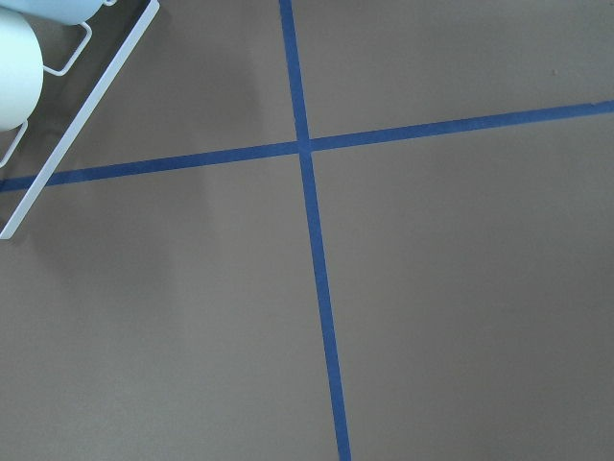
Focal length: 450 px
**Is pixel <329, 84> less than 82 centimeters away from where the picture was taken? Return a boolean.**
True

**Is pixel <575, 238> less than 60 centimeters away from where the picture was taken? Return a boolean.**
True

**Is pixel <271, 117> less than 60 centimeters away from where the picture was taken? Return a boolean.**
True

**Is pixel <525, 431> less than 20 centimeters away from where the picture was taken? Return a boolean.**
False

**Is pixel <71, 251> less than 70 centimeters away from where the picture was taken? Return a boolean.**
True

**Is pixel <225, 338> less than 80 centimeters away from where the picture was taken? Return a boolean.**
True

